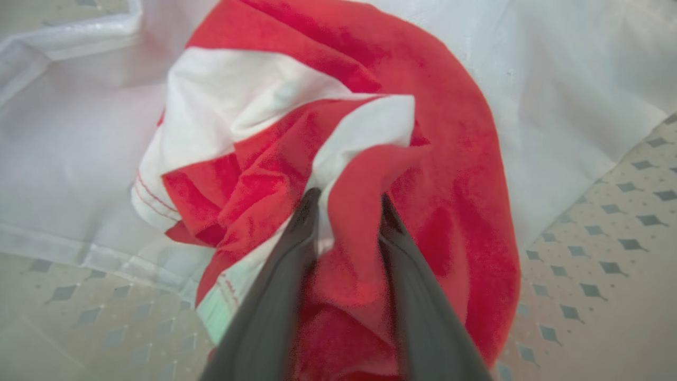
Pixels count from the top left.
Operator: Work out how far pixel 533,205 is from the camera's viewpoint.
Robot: I'd say 13.5 centimetres.
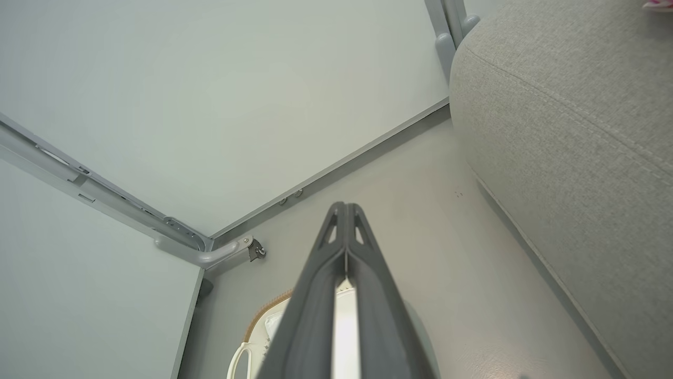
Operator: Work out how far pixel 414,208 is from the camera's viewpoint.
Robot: I'd say 62.5 centimetres.
